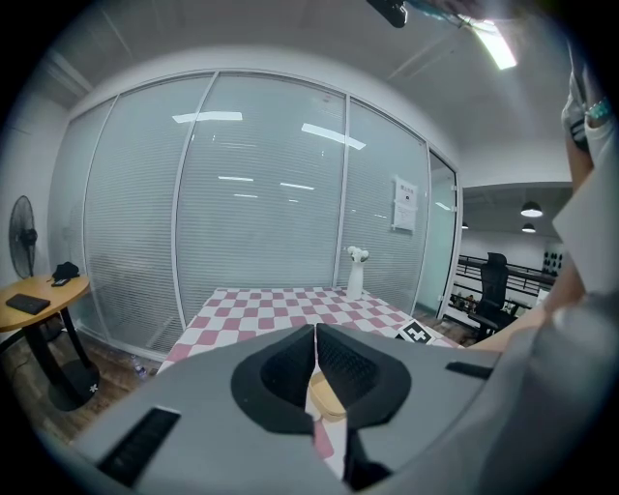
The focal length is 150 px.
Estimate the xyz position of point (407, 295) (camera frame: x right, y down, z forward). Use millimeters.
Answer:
(1037, 505, 1353)

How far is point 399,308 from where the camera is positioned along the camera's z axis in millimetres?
1341

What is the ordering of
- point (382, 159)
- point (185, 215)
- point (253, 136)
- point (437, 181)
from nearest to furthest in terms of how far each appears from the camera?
point (185, 215), point (253, 136), point (382, 159), point (437, 181)

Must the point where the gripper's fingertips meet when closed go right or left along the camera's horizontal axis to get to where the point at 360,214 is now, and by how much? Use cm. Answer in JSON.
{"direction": "right", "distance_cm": 36.9}

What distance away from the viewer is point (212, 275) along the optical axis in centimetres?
80.7

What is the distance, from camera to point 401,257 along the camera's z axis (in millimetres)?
1246

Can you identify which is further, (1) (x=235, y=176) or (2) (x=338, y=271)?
(2) (x=338, y=271)

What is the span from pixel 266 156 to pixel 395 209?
109.7 cm

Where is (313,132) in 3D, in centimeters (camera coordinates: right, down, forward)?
(2.4, -82.2, 88.0)

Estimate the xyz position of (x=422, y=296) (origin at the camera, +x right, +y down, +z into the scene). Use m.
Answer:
(1.410, 0.609, 1.533)

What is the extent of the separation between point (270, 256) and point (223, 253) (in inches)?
11.40

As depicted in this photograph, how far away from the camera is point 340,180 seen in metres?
0.977

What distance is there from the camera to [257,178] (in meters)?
0.823

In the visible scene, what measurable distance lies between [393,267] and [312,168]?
107.2cm

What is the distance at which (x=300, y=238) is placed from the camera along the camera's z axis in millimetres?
947

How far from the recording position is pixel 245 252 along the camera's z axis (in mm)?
856

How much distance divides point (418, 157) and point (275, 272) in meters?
1.798

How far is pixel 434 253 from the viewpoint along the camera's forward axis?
1480mm

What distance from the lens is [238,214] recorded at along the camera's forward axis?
818 millimetres

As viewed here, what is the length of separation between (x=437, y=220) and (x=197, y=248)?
235.9 centimetres

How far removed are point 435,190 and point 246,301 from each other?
7.189 feet

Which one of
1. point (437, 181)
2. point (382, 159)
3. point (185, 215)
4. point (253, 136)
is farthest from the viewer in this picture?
point (437, 181)

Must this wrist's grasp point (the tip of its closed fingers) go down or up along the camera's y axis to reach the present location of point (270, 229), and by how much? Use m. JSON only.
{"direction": "up", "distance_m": 0.169}

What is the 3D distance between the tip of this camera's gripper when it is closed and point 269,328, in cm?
50.0

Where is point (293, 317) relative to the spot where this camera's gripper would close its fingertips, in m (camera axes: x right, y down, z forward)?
(-0.082, 0.253, 0.495)

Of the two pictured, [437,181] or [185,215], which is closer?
[185,215]
